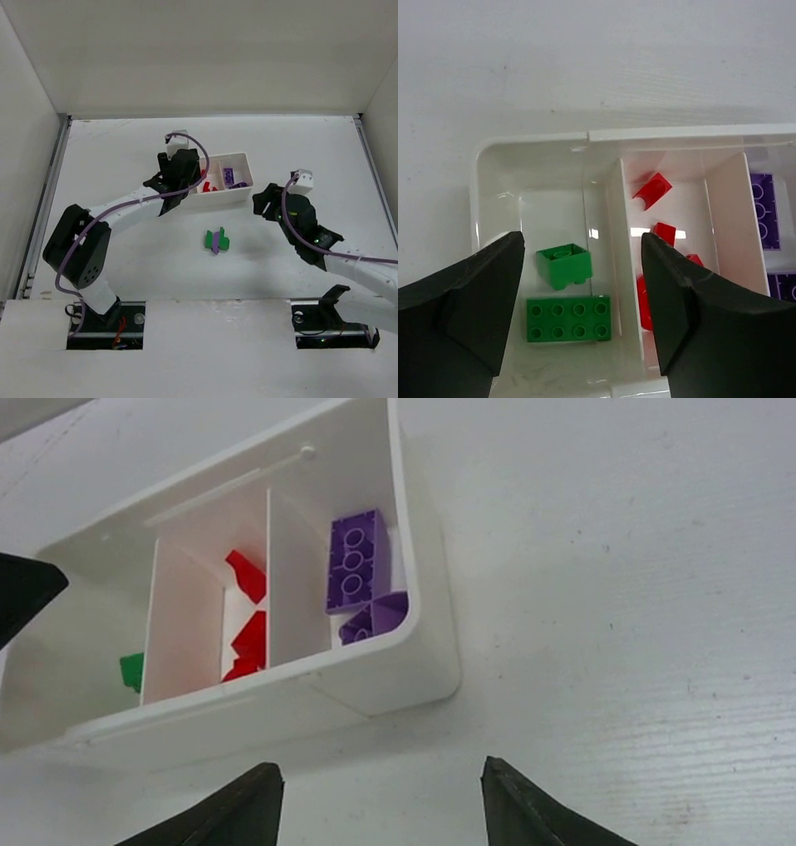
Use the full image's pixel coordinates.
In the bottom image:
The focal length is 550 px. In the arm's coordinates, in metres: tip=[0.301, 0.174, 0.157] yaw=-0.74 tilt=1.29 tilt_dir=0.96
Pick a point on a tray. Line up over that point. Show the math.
Tray: at (302, 705)
Going straight down, the gripper lands at: (510, 837)
Offset right in the picture ≈ -0.084 m
Offset up in the picture ≈ 0.062 m
Picture right, in the arm's axes = (cos(yaw), sin(yaw)) = (cos(-0.74), sin(-0.74)) = (0.738, -0.674)
Picture up, in the arm's axes = (-sin(yaw), cos(yaw)) = (0.674, 0.738)
Move = offset right · picture right + offset up · picture up = -0.084 · (0.738, -0.674) + 0.062 · (0.674, 0.738) = (-0.020, 0.102) m
Goal = tip + move = (0.301, 0.174) + (-0.020, 0.102) = (0.281, 0.276) m
Distance to move = √((-0.020)² + 0.102²) = 0.104 m
Lined up already (within 0.02 m)? 0.104 ≥ 0.02, so no
